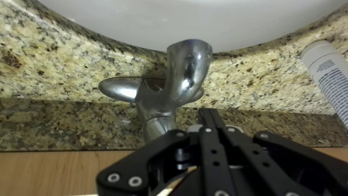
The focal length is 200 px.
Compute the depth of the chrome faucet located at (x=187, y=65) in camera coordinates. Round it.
17 centimetres
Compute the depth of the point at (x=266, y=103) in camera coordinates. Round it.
39 centimetres
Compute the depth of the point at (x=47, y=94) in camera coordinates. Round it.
28 centimetres
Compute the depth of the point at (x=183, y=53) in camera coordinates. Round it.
17 centimetres
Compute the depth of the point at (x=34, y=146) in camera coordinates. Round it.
25 centimetres
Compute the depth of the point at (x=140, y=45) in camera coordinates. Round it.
25 centimetres
